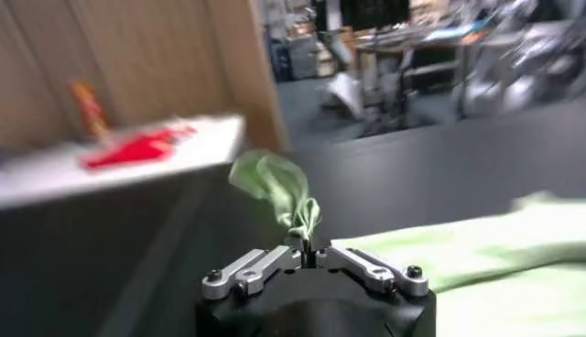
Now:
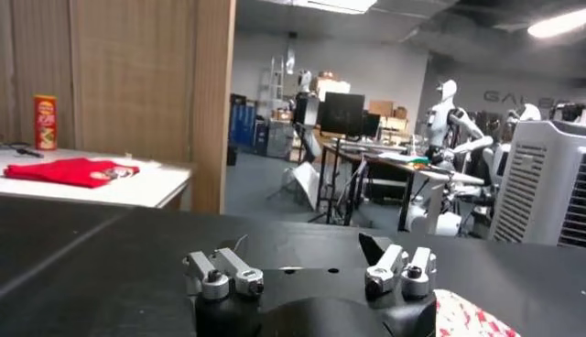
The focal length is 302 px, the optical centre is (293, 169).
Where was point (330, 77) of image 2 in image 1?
out of view
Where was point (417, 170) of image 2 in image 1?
[478, 41]
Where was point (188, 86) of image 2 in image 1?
[205, 26]
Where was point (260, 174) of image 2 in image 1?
[295, 99]
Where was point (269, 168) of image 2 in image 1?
[301, 90]
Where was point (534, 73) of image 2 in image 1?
out of view
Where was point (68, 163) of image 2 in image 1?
[130, 142]
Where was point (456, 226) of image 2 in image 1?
[524, 95]
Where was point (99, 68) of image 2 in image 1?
[112, 36]
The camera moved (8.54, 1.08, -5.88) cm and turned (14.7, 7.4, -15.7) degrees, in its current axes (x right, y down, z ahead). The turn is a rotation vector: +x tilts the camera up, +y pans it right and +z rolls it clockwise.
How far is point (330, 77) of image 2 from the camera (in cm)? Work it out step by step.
Same point in image 1: out of view, so can't triangulate
Depth ~ 725.4 cm
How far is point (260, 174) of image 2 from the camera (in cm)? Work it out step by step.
Same point in image 1: (295, 99)
Lens distortion: small
Without the rotation = (295, 99) rotated by (-14.7, -7.4, 15.7) degrees = (265, 175)
Shift in x = 265 - 260 = 5 px, too small to triangulate
Depth ~ 482.8 cm
